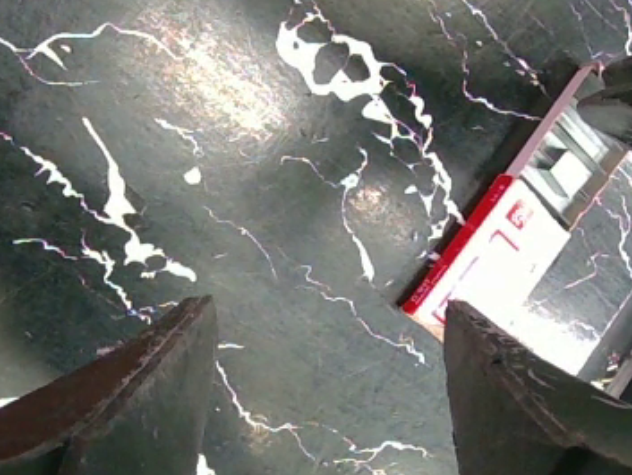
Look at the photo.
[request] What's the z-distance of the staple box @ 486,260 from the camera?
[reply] Approximately 27.3 centimetres.
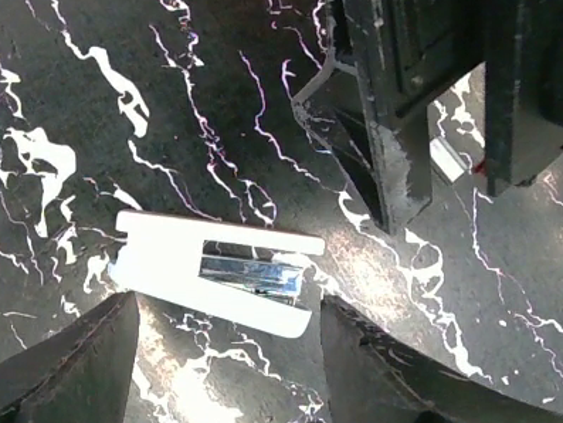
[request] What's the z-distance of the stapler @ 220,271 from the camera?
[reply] Approximately 28.2 centimetres.
